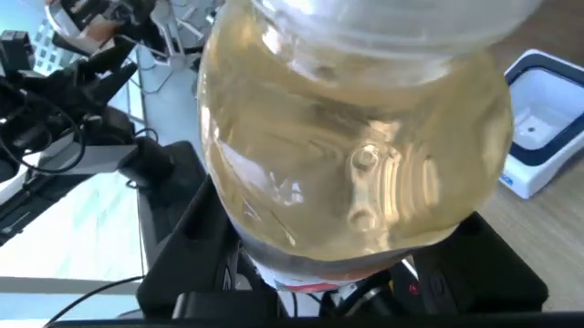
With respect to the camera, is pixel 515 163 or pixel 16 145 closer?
pixel 515 163

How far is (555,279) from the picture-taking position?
0.900 ft

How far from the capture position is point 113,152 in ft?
1.612

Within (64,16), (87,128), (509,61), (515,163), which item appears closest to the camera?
(515,163)

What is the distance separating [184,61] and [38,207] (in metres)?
1.517

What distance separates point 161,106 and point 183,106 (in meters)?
0.348

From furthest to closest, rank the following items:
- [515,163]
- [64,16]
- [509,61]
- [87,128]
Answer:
[64,16] > [87,128] > [509,61] > [515,163]

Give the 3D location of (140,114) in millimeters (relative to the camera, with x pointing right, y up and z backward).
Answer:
(-1316, 434, -2606)

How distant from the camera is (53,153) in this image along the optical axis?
446mm

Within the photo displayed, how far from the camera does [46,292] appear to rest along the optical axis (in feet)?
4.119

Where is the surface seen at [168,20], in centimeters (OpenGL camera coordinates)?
(-65.6, 77.1, -159.6)

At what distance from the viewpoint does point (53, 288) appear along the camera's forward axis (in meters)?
1.268

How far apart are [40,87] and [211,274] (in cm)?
50.8

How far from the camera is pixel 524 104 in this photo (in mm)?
284

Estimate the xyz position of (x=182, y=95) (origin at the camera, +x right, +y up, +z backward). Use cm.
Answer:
(-84.1, 53.3, -231.3)

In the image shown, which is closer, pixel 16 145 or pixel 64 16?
pixel 16 145

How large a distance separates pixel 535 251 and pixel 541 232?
0.019 meters

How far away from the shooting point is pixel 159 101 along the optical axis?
2.512 metres

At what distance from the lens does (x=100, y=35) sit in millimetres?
2165

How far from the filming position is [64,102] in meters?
0.441

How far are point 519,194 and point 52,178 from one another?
61.8 cm

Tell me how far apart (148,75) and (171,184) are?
272.4cm

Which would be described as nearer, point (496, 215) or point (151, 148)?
point (496, 215)
